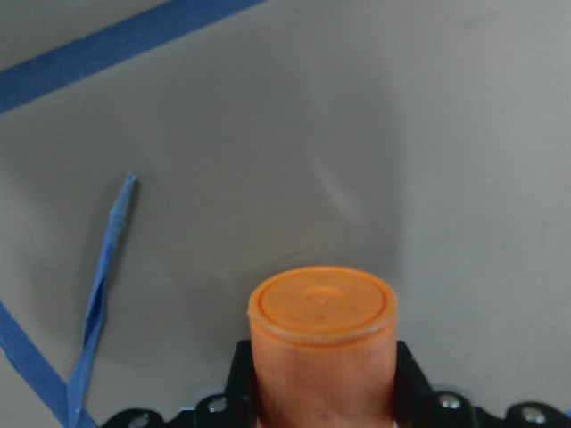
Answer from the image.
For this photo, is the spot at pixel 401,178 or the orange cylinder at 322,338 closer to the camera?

orange cylinder at 322,338

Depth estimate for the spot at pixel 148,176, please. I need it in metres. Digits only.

0.133

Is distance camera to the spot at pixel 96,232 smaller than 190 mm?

Yep

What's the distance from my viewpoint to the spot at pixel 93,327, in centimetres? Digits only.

14.1

